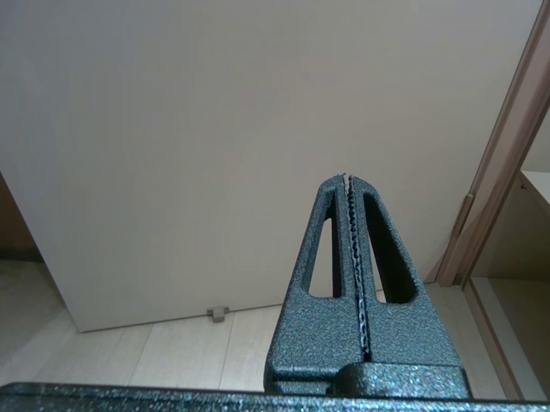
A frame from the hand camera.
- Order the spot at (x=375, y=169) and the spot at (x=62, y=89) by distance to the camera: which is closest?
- the spot at (x=62, y=89)
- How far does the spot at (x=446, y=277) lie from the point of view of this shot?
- 0.932 metres
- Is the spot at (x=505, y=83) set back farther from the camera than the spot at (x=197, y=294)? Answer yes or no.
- no
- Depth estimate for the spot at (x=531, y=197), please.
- 0.728 metres
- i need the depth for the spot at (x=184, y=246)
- 0.803 metres
